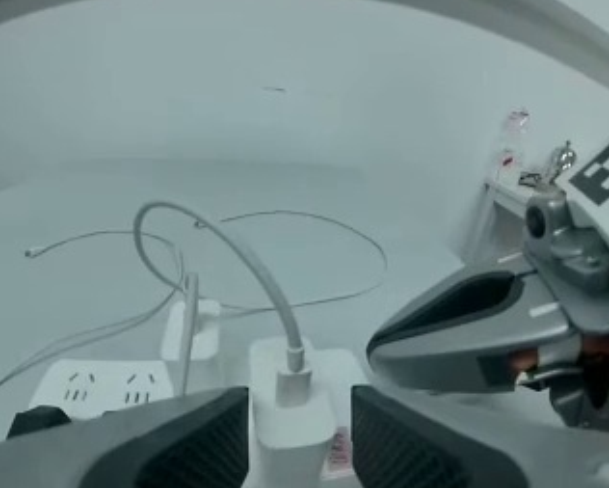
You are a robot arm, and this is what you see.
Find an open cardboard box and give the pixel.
not in the image
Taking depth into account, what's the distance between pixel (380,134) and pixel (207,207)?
about 73.4 cm
